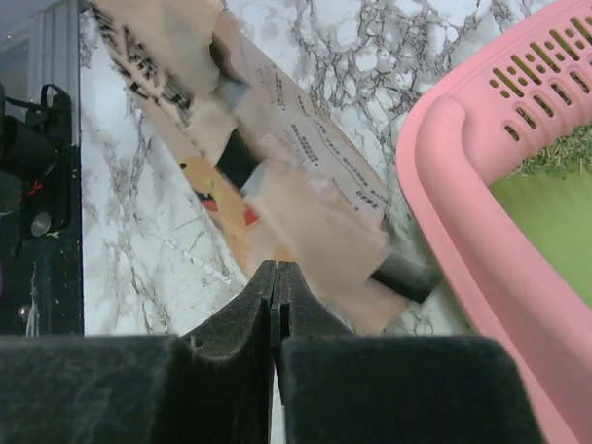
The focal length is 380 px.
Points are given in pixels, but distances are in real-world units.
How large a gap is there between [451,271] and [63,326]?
393 mm

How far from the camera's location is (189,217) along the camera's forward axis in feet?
1.289

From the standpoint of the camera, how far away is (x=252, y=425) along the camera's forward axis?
0.206ft

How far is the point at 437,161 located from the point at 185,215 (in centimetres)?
26.2

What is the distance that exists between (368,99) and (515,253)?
0.752 ft

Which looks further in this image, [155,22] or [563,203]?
[563,203]

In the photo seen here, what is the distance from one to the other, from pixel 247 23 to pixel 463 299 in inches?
15.36

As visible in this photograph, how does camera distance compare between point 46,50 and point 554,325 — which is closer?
point 554,325

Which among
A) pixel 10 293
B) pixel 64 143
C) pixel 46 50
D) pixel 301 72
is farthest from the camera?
pixel 46 50

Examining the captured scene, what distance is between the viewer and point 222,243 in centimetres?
37.1

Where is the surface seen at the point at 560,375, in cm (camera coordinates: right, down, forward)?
(11.8, 6.8, 16.9)

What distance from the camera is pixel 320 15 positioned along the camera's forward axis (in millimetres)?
414

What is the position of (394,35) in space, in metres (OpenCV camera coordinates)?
(0.098, -0.184, 0.376)

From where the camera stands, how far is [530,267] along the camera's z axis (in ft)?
0.570

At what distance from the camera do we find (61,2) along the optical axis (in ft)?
1.924

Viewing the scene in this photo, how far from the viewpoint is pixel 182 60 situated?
0.168m

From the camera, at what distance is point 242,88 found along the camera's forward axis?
0.180 m

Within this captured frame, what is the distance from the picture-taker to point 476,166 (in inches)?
8.91

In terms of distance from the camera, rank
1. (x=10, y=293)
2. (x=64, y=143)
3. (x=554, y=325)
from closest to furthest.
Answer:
1. (x=554, y=325)
2. (x=10, y=293)
3. (x=64, y=143)

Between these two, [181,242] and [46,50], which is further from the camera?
[46,50]

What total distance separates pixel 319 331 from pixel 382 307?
120 millimetres

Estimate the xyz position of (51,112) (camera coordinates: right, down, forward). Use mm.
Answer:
(-316, -142, 489)
